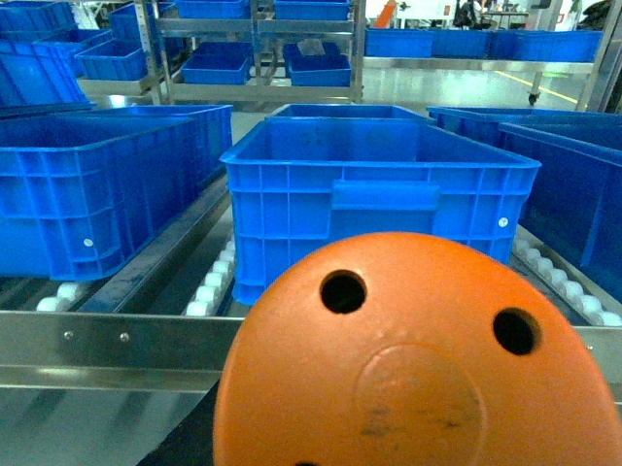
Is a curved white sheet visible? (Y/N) N
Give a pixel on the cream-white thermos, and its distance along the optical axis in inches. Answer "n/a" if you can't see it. n/a
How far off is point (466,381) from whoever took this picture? The depth is 2.6 inches.
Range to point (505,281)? Looks like 3.1 inches.
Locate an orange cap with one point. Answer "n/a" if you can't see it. (417,379)
